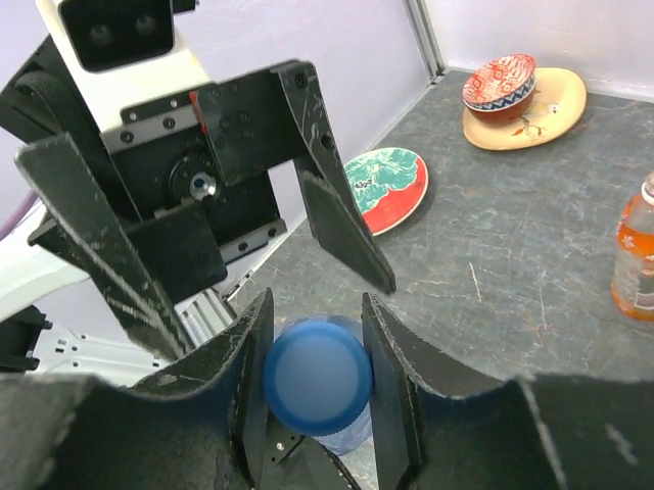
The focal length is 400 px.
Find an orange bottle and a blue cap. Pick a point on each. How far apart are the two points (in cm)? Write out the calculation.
Orange bottle: at (632, 285), depth ≈ 40.7 cm
Blue cap: at (317, 366), depth ≈ 11.4 cm
Difference across the image ≈ 31.8 cm
Depth difference = 40.7 − 11.4 = 29.3 cm
Straight-line distance = √(difference across the image² + depth difference²) = √(31.8² + 29.3²) = 43.2 cm
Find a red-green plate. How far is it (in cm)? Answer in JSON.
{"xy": [386, 178], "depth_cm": 77.4}
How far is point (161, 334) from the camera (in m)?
0.162
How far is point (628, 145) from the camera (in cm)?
58.3
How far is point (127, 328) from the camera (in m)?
0.176
